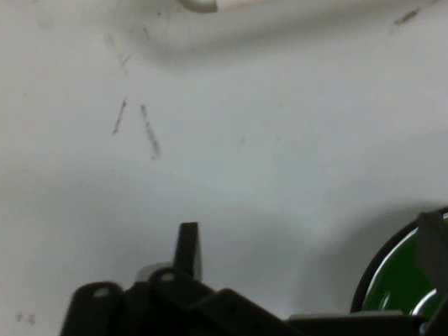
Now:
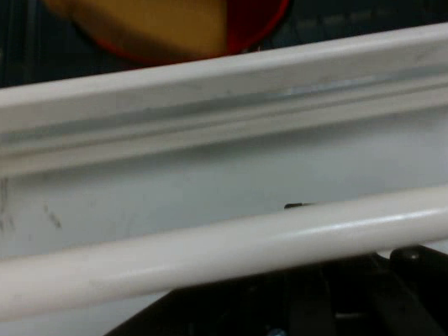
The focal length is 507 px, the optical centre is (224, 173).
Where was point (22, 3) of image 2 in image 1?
out of view
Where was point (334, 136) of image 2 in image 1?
out of view
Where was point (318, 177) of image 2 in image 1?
out of view
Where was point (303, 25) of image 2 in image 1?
out of view
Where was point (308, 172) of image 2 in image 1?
out of view
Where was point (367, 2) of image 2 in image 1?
out of view
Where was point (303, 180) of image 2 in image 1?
out of view
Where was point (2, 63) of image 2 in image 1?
out of view
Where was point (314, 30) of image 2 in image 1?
out of view
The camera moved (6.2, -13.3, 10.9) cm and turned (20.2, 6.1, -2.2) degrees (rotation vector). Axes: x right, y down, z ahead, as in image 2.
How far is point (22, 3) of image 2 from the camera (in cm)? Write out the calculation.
Same point in image 1: out of view, so can't triangulate
Depth by eye ≈ 47.9 cm
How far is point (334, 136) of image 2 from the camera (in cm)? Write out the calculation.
Same point in image 1: out of view, so can't triangulate
Depth by eye ≈ 38.7 cm
